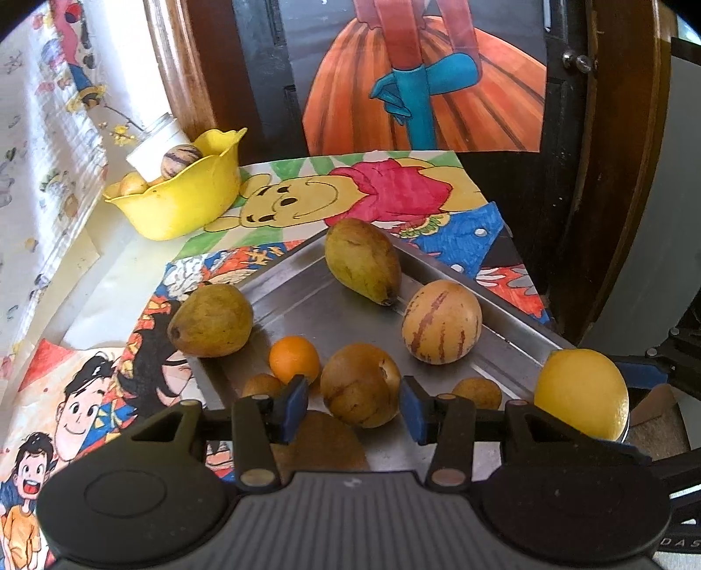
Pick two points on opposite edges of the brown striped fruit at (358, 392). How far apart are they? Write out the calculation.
Actual span ≈ 4.0 cm
Edge pixels: (357, 426), (361, 343)
Apparent span = √((361 − 357)² + (426 − 343)²) = 83 px
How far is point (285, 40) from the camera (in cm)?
50.6
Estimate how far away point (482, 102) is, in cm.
60.5
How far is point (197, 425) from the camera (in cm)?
8.1
